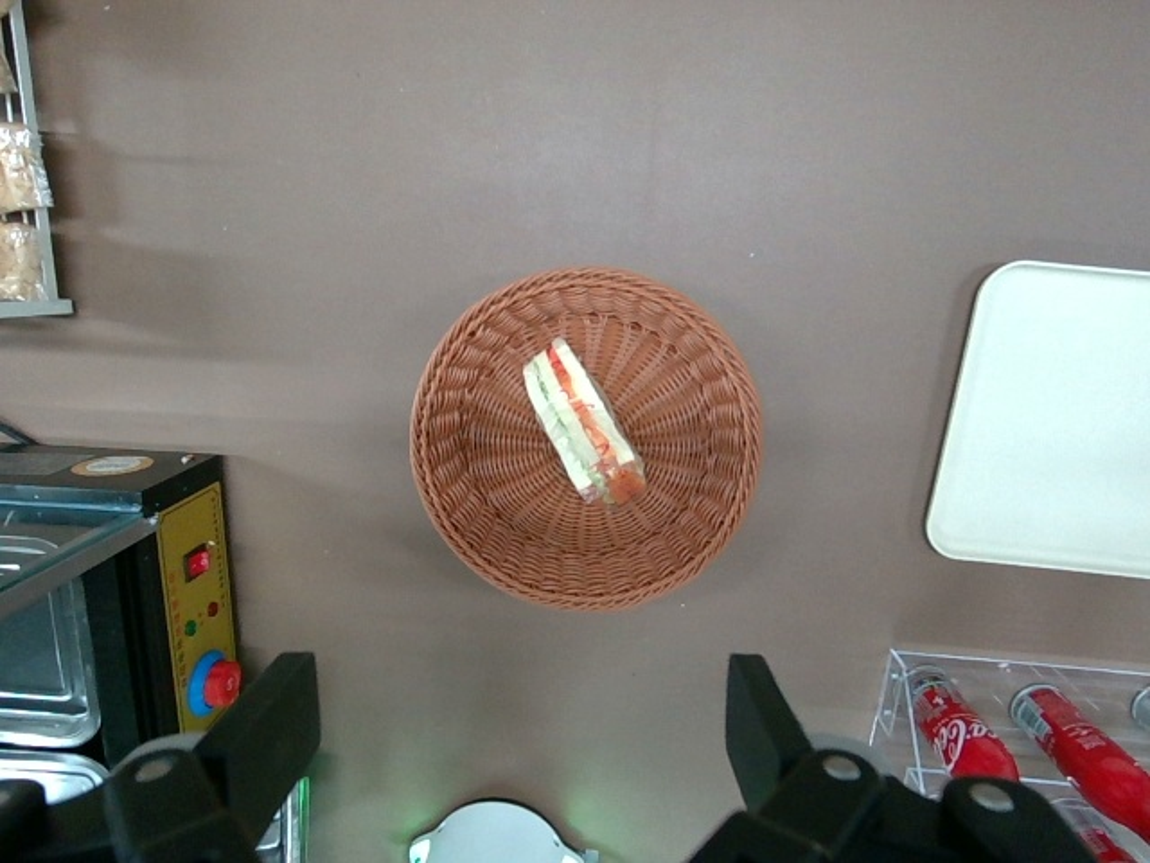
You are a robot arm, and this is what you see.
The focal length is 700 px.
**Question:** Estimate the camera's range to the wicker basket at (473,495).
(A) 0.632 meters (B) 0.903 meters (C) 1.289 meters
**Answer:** A

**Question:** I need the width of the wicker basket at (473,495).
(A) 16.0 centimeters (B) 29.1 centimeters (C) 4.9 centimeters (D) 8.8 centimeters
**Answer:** B

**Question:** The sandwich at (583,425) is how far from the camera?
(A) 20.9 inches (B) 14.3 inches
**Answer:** A

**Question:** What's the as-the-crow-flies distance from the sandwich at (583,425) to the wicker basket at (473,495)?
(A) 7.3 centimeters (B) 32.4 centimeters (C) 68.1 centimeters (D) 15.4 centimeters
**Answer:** D

